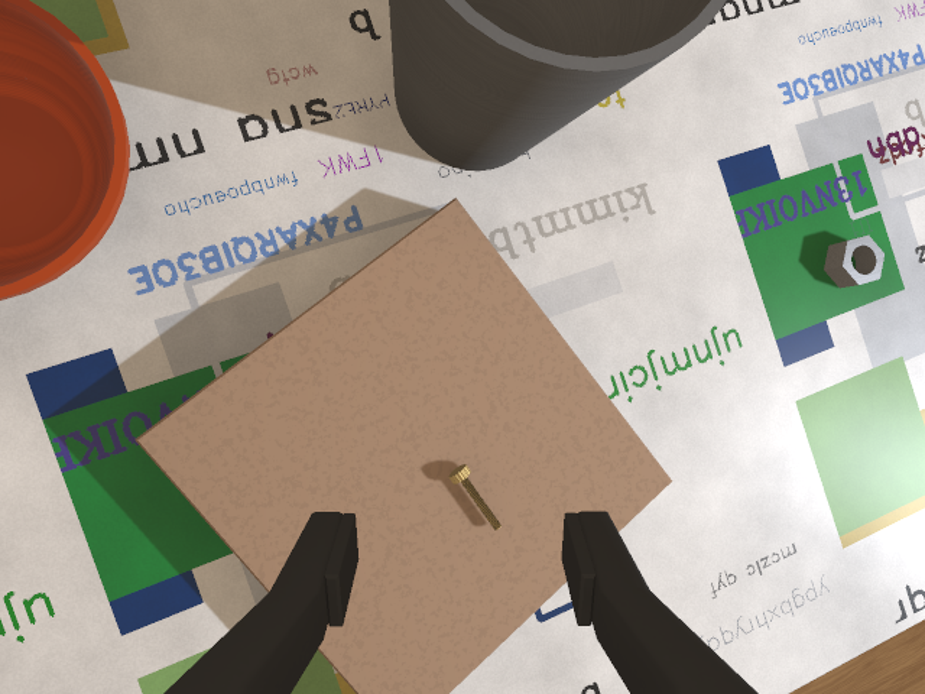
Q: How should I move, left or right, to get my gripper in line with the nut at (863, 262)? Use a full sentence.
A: Relative to the gripper, the nut at (863, 262) is on the right.
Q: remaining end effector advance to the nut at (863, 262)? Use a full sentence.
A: The nut at (863, 262) lies ahead of the gripper tips, along the gripper axis, by 6.3 inches.
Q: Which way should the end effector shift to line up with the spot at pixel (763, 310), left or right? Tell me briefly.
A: The spot at pixel (763, 310) lies to the gripper's right.
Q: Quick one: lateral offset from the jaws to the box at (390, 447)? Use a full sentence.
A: The lateral shift required before the jaws line up with the box at (390, 447) is 0.9 inches left.
